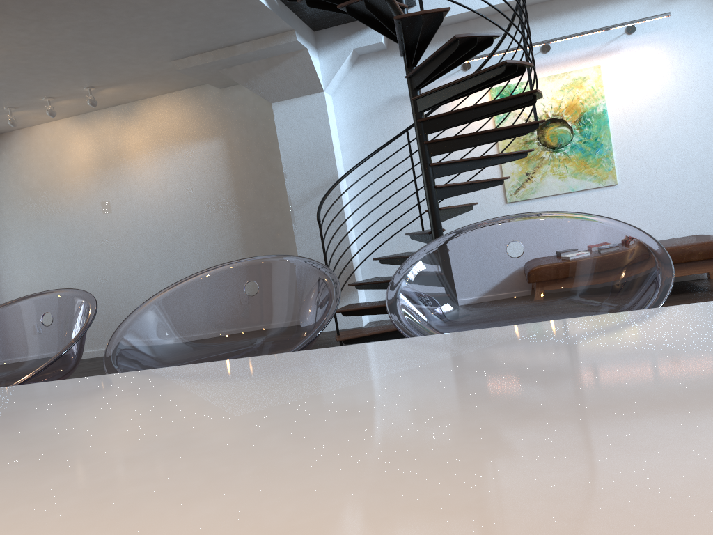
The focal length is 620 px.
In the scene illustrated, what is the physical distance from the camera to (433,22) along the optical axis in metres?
4.37

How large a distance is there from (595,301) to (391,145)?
18.5 ft

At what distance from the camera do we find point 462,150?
6552 millimetres

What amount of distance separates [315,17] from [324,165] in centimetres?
147

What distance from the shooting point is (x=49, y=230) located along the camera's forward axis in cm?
781

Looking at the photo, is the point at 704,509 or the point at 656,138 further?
the point at 656,138

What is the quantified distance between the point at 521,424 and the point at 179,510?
0.90 feet

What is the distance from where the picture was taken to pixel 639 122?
613cm

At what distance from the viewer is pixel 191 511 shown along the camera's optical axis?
0.44 m

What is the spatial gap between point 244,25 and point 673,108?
4.18 meters

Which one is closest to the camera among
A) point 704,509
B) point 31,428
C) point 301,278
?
point 704,509

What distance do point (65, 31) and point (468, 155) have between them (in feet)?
12.9

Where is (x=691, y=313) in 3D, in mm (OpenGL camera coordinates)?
(438, -60, -806)

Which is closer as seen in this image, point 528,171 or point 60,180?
point 528,171

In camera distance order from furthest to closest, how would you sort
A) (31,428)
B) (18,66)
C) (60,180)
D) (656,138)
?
(60,180)
(656,138)
(18,66)
(31,428)

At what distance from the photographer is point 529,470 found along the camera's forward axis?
419 millimetres

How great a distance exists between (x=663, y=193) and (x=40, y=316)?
19.6 ft

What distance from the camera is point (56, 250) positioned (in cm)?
782

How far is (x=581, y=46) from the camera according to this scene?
6.19m

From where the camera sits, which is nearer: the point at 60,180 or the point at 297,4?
the point at 297,4

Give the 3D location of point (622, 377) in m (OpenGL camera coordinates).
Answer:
(0.25, -0.10, -0.59)

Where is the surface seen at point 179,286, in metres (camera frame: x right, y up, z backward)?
(-0.44, -0.05, -1.54)

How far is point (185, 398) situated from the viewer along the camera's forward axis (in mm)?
810
